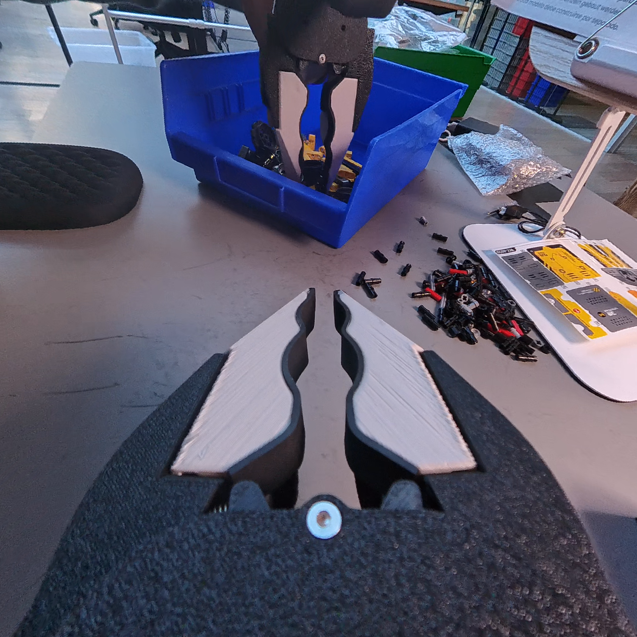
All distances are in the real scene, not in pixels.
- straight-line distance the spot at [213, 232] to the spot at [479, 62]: 0.63 m
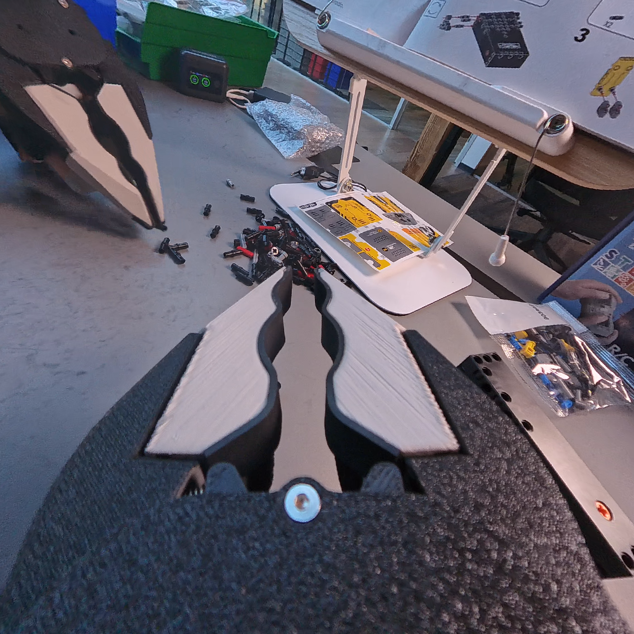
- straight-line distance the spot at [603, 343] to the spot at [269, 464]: 0.37 m
